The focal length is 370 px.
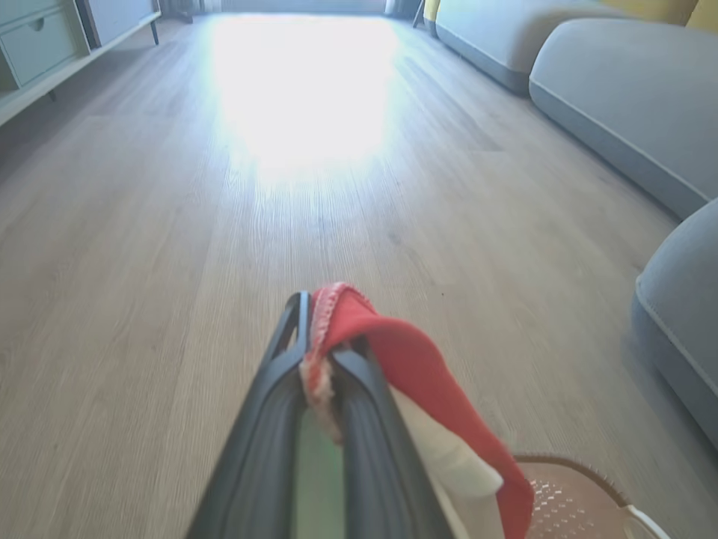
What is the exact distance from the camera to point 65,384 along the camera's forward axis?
53.8cm

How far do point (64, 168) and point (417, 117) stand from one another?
1.203 metres

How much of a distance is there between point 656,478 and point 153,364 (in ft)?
2.501

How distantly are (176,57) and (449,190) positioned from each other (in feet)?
5.697

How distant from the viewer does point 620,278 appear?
0.819m

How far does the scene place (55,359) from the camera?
565 mm

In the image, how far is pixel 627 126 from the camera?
107.9 cm

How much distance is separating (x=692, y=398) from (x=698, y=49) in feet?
3.329

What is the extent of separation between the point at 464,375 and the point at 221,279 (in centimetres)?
48.9

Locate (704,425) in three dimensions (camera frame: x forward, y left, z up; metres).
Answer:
(0.532, -0.483, -0.219)

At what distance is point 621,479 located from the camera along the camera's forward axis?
1.701ft

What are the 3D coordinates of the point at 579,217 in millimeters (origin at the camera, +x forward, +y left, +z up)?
(981, -569, 136)

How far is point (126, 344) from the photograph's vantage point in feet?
1.960

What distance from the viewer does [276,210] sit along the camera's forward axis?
0.907 metres

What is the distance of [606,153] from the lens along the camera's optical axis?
46.75 inches

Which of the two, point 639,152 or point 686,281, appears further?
point 639,152

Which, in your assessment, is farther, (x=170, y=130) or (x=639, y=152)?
(x=170, y=130)

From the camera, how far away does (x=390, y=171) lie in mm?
1090

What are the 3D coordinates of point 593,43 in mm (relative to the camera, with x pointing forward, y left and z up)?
(1191, -760, 733)

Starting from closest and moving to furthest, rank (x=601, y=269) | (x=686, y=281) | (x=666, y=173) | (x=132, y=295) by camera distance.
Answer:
(x=686, y=281)
(x=132, y=295)
(x=601, y=269)
(x=666, y=173)

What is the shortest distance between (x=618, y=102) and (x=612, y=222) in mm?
414

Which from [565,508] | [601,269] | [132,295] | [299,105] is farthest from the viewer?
[299,105]
